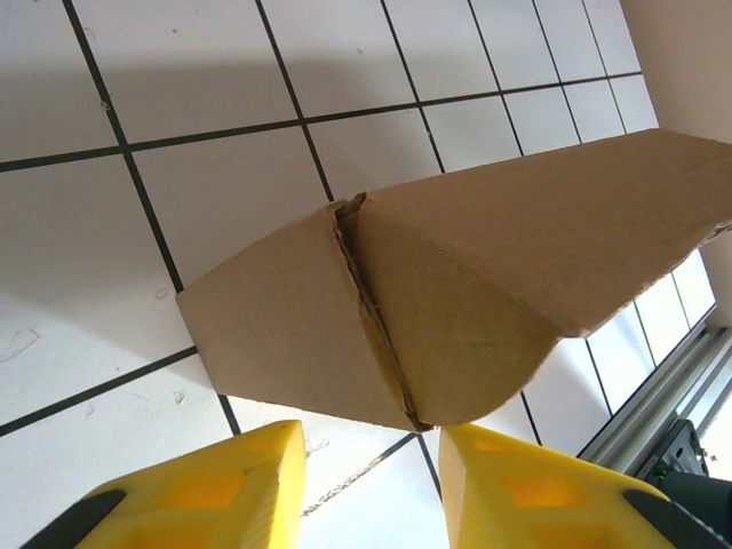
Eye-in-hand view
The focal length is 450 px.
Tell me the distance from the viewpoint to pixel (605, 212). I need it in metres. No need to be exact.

0.09 metres

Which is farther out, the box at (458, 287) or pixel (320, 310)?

Pixel (320, 310)

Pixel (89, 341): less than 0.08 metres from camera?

Nope

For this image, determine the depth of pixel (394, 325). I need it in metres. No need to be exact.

0.09 metres

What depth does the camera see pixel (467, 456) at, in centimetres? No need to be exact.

7 centimetres

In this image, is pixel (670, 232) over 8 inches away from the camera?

Nope

